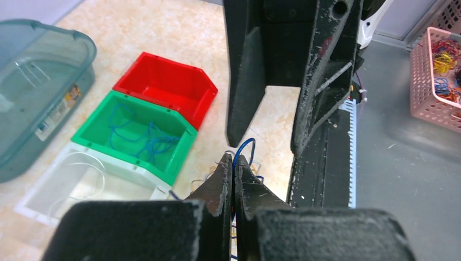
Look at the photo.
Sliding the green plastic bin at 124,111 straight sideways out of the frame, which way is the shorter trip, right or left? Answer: left
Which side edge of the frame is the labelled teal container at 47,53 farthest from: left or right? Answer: right
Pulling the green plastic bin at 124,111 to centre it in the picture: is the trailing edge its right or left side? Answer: left
